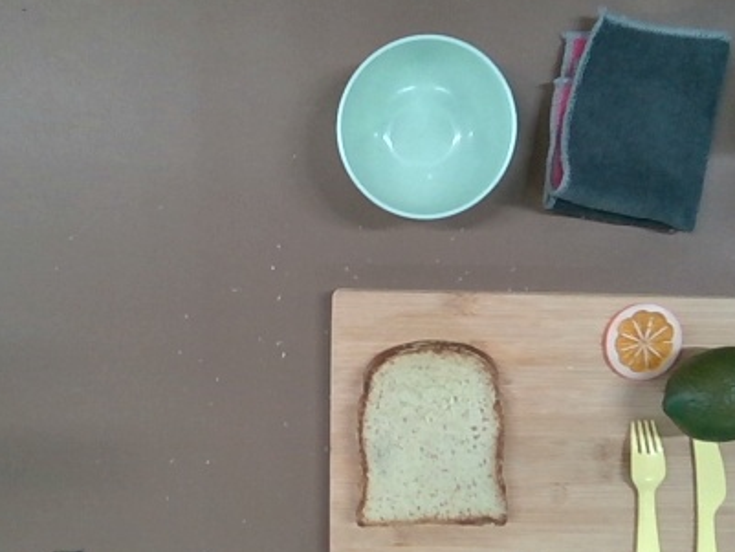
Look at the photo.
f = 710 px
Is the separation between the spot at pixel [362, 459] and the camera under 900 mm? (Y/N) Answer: Y.
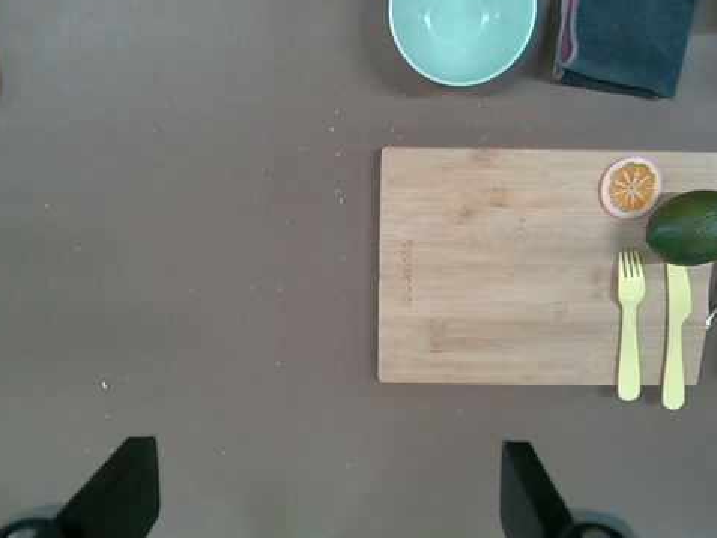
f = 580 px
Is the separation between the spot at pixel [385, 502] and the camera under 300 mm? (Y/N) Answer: N.
